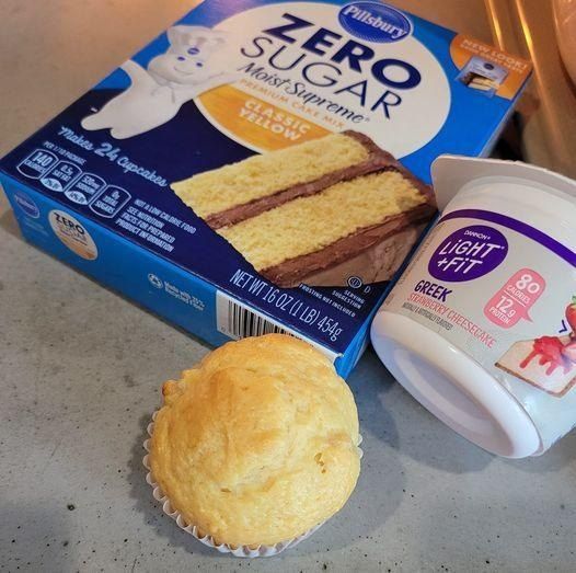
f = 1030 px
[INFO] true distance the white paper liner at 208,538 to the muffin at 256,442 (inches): 2
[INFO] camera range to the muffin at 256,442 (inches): 13
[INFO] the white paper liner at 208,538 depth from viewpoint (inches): 14
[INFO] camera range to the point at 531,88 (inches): 18
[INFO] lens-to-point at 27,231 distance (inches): 16
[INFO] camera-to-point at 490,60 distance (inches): 17
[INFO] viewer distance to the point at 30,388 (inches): 15
